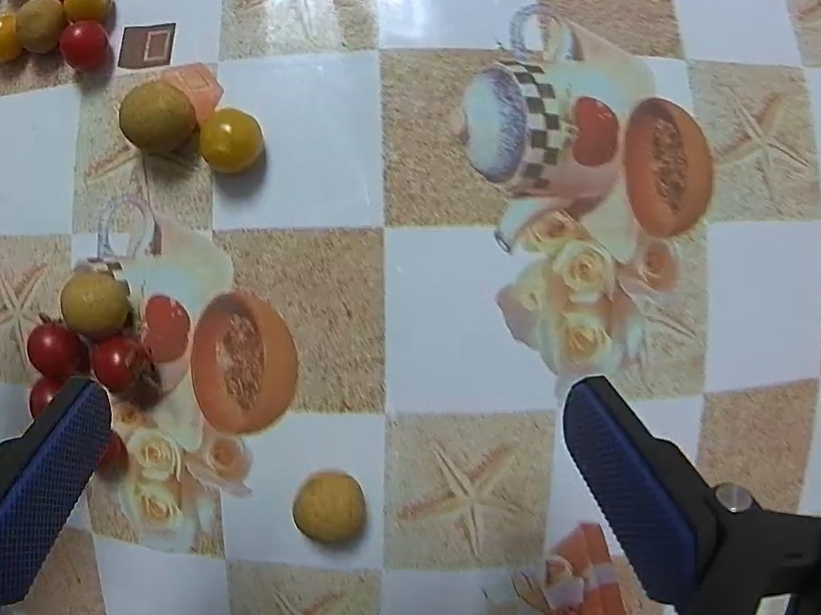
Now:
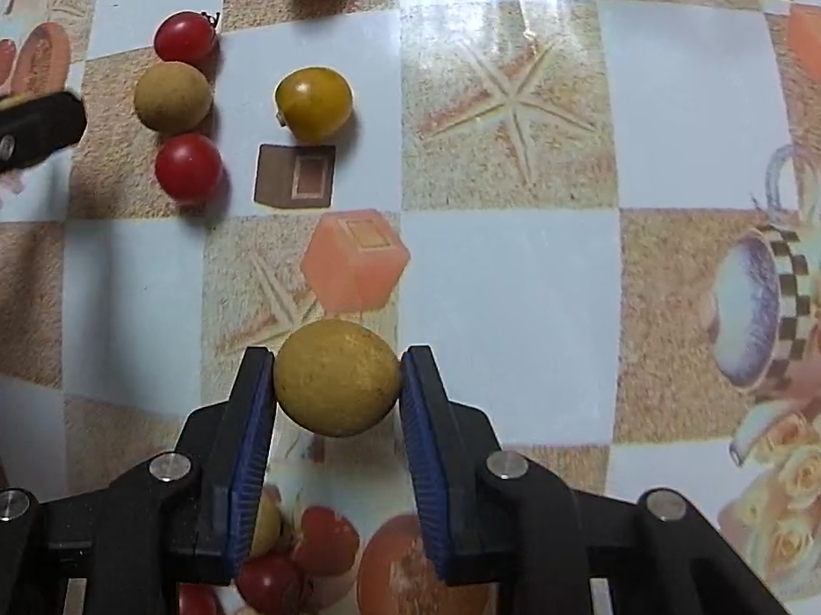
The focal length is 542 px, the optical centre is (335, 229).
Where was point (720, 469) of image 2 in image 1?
[488, 253]
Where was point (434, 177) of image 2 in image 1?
[242, 37]
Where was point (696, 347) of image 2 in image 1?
[449, 148]
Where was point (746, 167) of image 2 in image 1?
[492, 20]
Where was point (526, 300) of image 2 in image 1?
[306, 116]
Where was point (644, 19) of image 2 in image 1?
out of view
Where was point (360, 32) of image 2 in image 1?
out of view
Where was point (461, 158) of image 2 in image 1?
[262, 23]
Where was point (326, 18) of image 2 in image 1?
out of view
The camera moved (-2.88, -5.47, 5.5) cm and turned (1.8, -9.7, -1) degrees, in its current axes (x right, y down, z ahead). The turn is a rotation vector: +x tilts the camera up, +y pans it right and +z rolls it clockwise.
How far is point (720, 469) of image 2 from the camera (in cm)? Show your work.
In image 1: (488, 253)
Lens distortion: too large to triangulate
Depth by eye ≈ 11.7 cm
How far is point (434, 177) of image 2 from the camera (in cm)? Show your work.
In image 1: (242, 37)
Lens distortion: too large to triangulate
Depth by eye ≈ 15.3 cm
